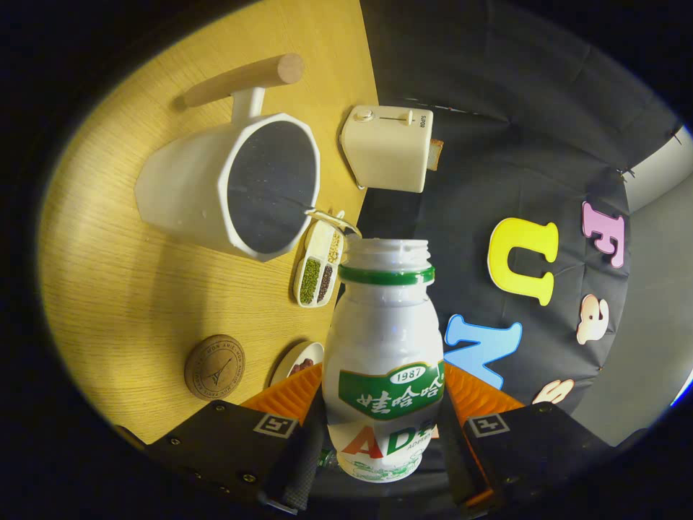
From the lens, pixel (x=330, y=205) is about 422 mm away.
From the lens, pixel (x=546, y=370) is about 513 mm away.
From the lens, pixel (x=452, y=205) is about 656 mm away.
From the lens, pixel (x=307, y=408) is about 84 mm away.
